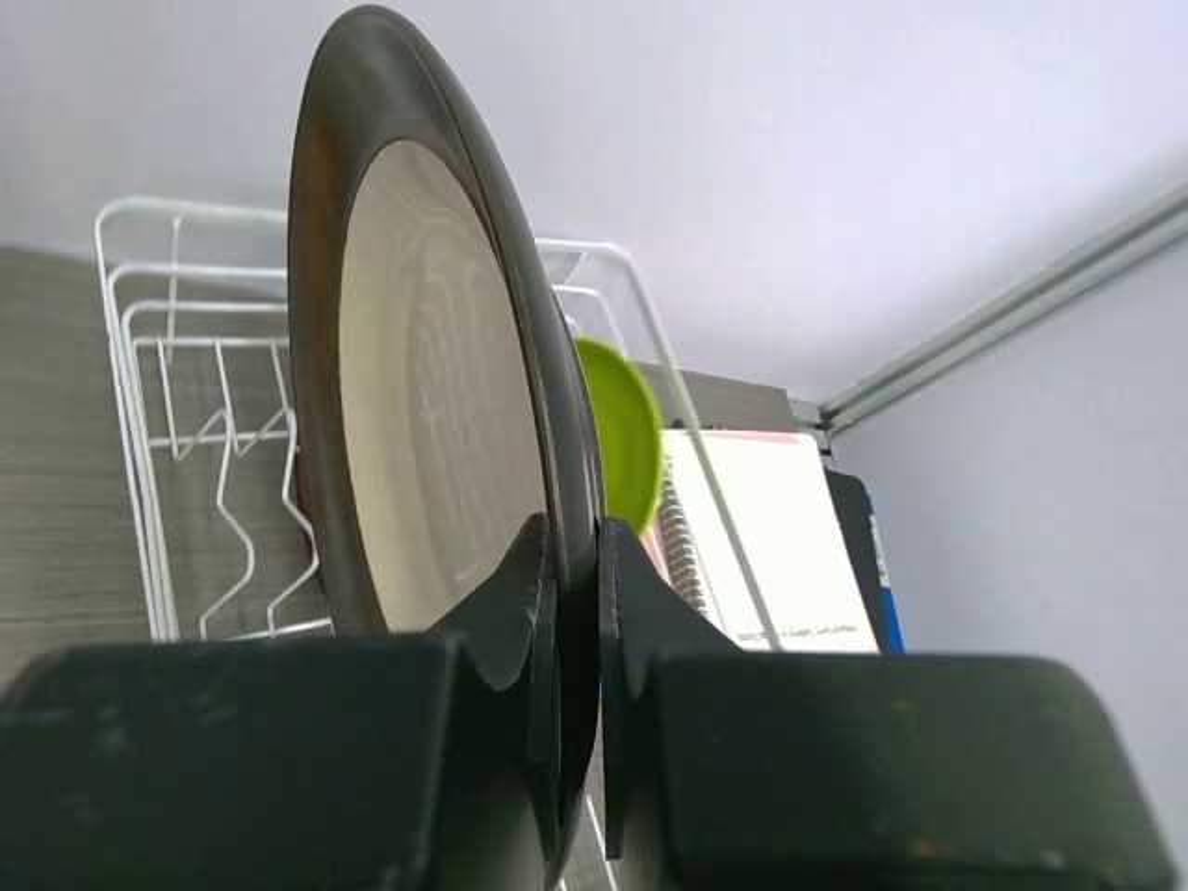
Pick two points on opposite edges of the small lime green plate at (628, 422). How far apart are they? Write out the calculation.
Actual size ≈ 10.7 cm
Edges: (612, 347), (646, 527)
Apparent size = √((646 - 612)² + (527 - 347)²) = 183 px
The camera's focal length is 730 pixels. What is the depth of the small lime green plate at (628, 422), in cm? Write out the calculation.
Depth = focal length · actual size / apparent size = 730 · 10.7 / 183 = 42.7 cm
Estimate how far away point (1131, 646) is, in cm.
52.6
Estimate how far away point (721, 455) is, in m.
0.593
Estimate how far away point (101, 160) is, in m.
0.360
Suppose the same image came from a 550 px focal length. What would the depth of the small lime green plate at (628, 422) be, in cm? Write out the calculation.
Depth = focal length · actual size / apparent size = 550 · 10.7 / 183 = 32.2 cm
